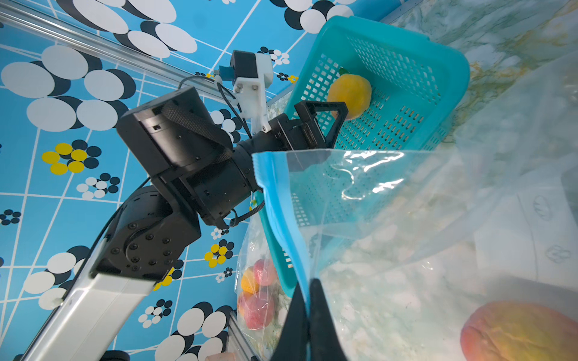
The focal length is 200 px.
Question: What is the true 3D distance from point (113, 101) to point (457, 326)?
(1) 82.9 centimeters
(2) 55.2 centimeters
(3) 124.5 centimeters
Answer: 1

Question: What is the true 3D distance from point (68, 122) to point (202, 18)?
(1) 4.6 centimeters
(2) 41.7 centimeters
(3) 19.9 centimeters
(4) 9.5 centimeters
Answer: 2

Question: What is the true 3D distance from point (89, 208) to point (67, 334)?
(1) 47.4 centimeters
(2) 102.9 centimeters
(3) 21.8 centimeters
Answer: 1

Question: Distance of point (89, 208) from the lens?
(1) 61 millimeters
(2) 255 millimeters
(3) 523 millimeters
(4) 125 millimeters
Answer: 3

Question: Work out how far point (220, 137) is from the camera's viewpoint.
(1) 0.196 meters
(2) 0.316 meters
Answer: 1

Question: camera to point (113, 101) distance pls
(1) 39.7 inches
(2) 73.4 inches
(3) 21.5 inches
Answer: 3

